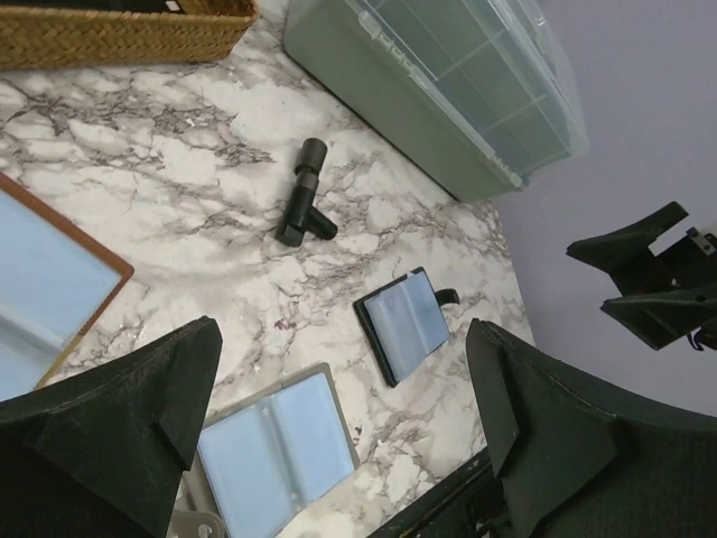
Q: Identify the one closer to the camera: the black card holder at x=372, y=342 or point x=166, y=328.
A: point x=166, y=328
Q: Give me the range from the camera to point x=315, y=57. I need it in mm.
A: 503 mm
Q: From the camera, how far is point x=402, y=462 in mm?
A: 472 mm
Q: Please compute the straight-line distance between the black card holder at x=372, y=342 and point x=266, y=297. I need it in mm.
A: 140 mm
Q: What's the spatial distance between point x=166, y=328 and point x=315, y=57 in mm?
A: 353 mm
